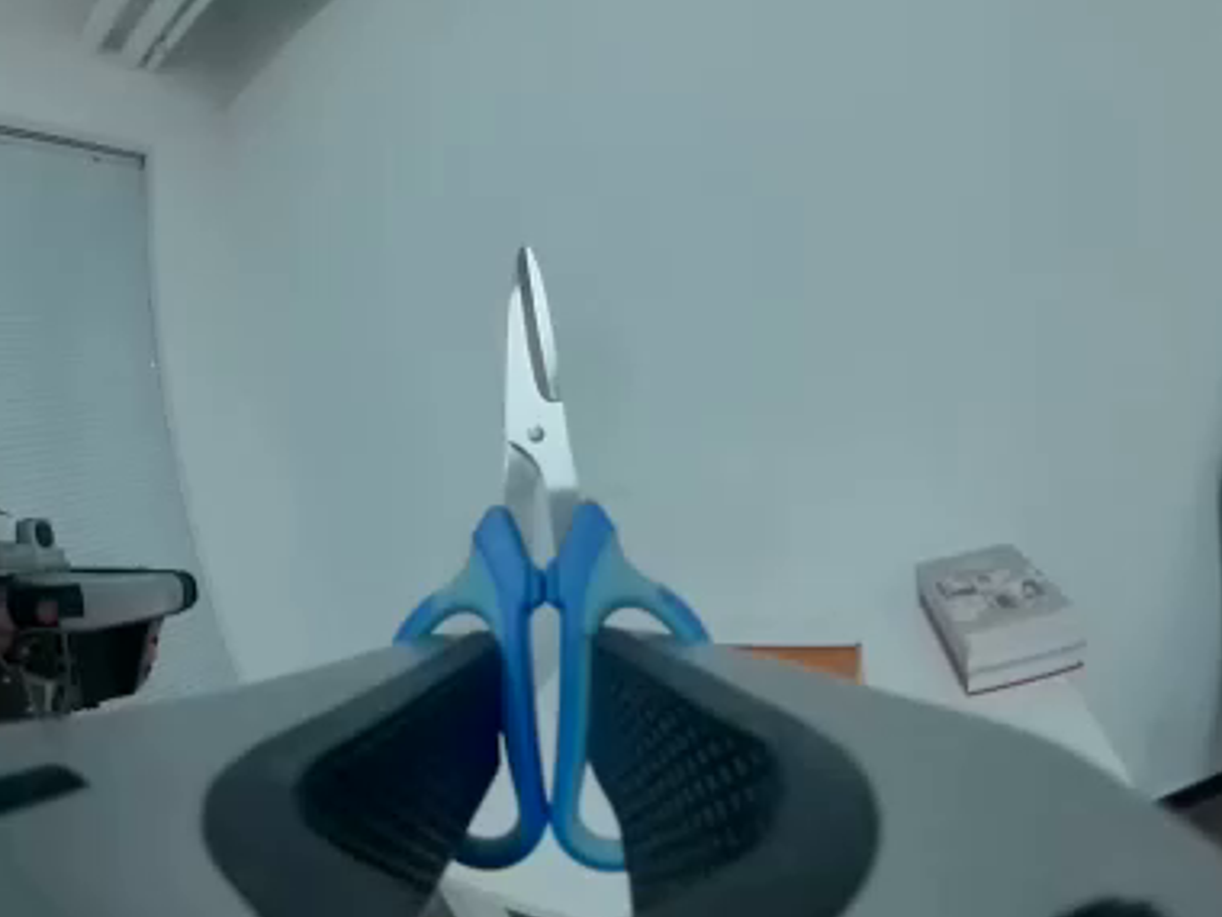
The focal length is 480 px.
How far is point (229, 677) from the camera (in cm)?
110.9
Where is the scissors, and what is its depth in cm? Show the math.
Position in the image: (586, 577)
Edge pixels: (469, 547), (696, 619)
Apparent span = √((696 - 469)² + (619 - 547)²) = 238 px
Actual span ≈ 5.8 cm
Distance from the camera = focal length × actual span / apparent span = 480 × 5.8 / 238 = 11.7 cm
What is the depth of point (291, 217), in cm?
126.0
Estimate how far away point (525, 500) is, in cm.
12.8
